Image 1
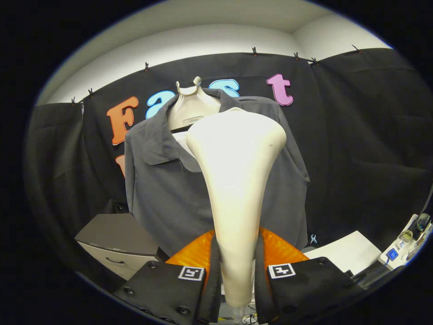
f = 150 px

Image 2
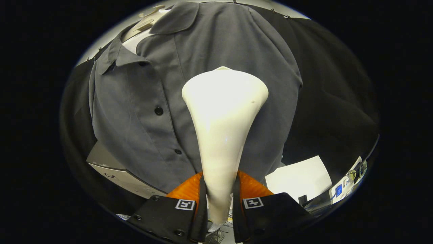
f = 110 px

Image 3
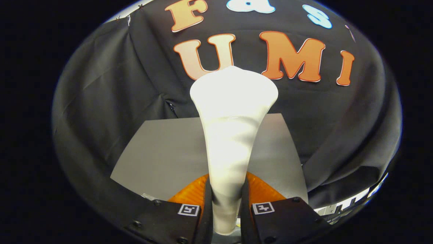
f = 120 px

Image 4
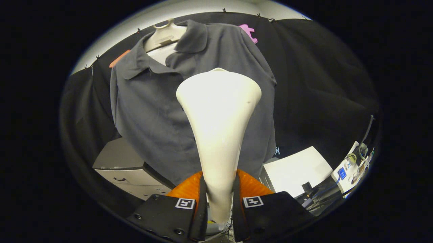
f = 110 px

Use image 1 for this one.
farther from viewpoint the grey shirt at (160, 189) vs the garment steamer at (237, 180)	The grey shirt
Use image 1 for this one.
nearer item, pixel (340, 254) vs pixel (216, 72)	Pixel (340, 254)
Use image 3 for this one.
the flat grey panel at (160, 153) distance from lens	0.289m
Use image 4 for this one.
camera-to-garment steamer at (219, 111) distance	0.103m
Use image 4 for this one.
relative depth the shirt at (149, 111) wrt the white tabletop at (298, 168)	-0.377m
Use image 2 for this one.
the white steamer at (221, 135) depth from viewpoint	0.100m
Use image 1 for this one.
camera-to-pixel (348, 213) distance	0.723m
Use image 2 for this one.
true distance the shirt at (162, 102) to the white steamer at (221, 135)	0.112m
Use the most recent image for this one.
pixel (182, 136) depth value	0.266m
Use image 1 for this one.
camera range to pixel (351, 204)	0.702m
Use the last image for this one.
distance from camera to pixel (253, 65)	0.199m
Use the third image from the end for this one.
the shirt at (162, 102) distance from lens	0.147m
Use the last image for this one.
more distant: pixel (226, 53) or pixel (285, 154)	Pixel (285, 154)
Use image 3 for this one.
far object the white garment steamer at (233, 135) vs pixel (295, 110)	Pixel (295, 110)
